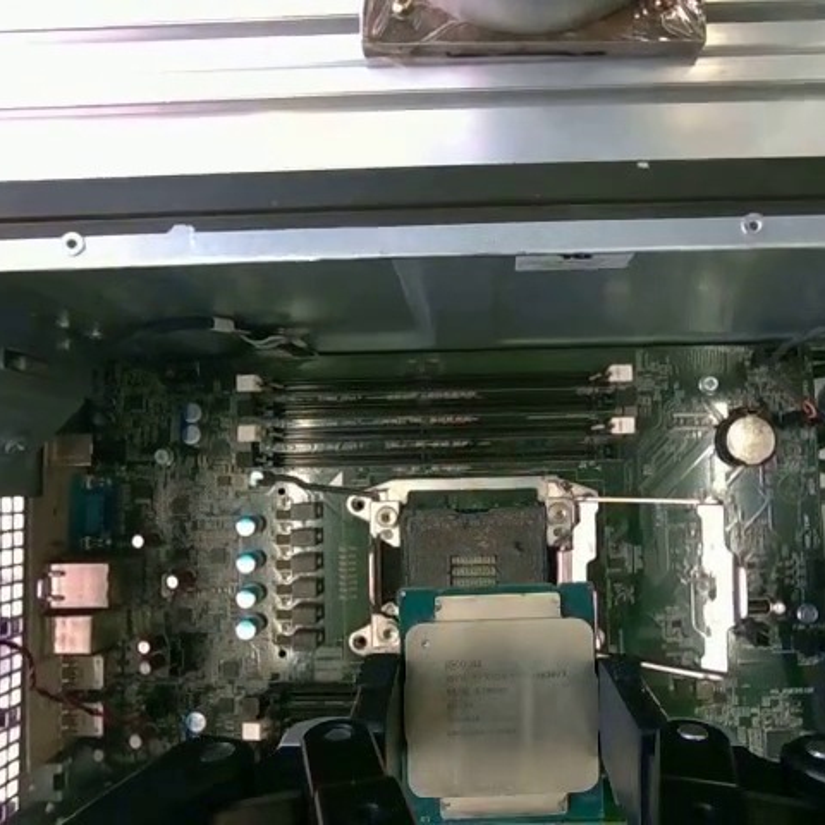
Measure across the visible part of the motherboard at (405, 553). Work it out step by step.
True size ≈ 30.0 cm
Edges: (62, 557), (820, 550)
Size in pixels = √((820 - 62)² + (557 - 550)²) = 758 px
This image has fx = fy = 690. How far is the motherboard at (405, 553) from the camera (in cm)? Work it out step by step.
Distance from the camera = focal length × true size / size in pixels = 690 × 30.0 / 758 = 27.3 cm
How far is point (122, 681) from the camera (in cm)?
26.9
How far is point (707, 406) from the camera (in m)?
0.280
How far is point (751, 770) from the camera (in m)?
0.108
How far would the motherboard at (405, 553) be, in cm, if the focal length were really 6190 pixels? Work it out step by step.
Distance from the camera = focal length × true size / size in pixels = 6190 × 30.0 / 758 = 245.0 cm
